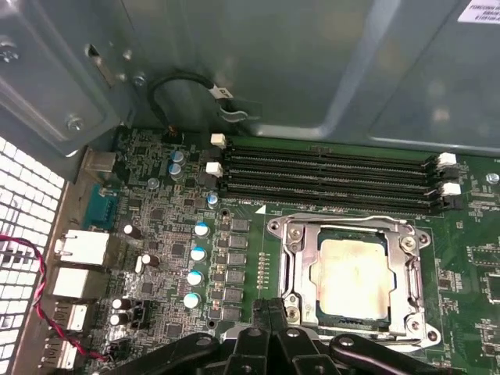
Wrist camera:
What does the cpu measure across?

About 4.7 centimetres across.

